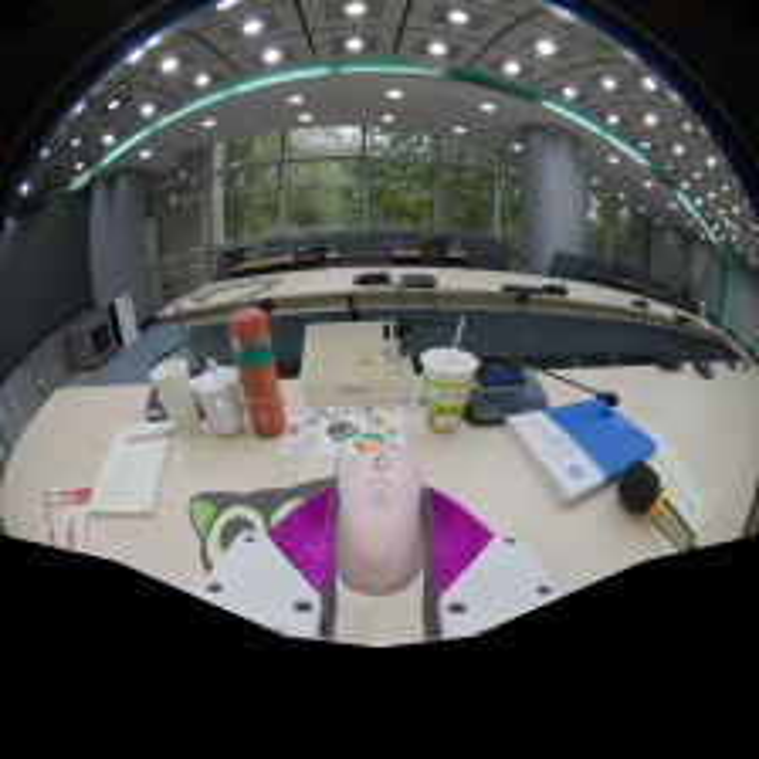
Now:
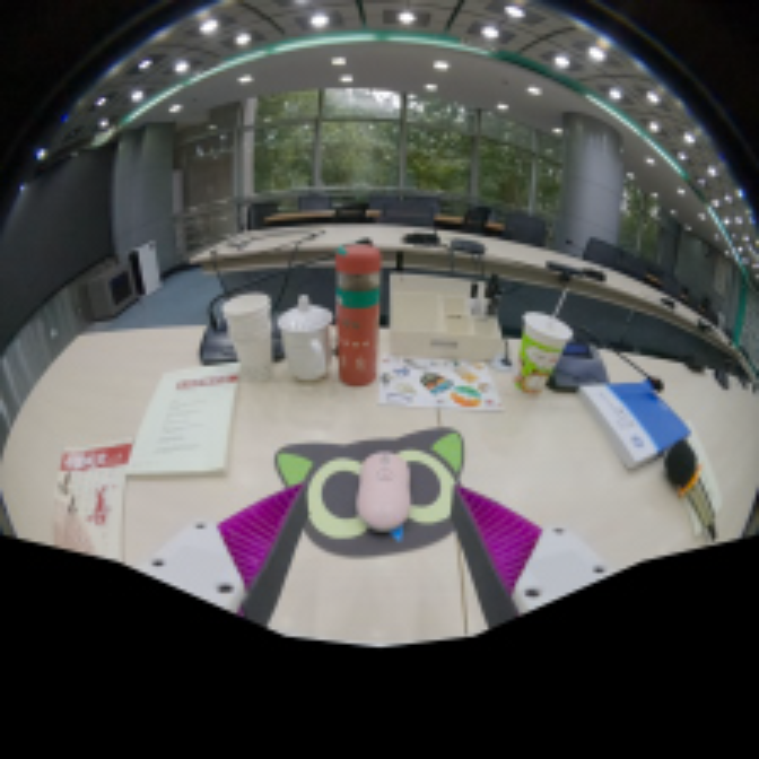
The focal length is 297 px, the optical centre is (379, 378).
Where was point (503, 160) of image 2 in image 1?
[469, 186]
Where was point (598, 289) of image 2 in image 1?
[560, 304]
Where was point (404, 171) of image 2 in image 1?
[370, 207]
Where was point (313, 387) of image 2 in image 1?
[230, 441]
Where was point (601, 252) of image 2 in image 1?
[568, 265]
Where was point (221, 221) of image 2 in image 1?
[198, 269]
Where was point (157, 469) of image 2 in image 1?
[108, 508]
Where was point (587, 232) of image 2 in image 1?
[552, 246]
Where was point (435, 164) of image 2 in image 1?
[403, 197]
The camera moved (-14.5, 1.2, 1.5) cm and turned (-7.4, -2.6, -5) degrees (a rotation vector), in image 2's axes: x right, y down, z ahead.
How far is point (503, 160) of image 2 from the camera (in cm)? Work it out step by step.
In image 1: (469, 186)
Lens distortion: too large to triangulate
Depth ≈ 378.3 cm
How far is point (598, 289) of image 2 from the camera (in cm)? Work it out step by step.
In image 1: (560, 304)
Lens distortion: too large to triangulate
Depth ≈ 147.7 cm
